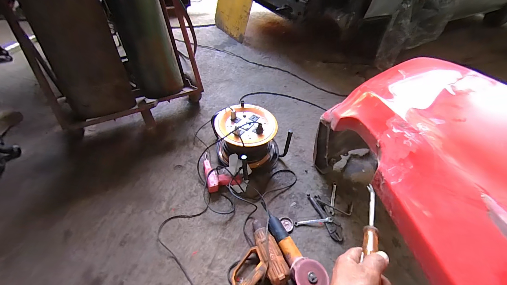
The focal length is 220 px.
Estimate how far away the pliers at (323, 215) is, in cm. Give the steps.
Opposite edges: (309, 194), (338, 242)
Physical span across the line of sight ≈ 23.7 cm
Span in pixels = √((338 - 309)² + (242 - 194)²) = 56 px
Depth = focal length · physical span / span in pixels = 220 · 23.7 / 56 = 93.1 cm
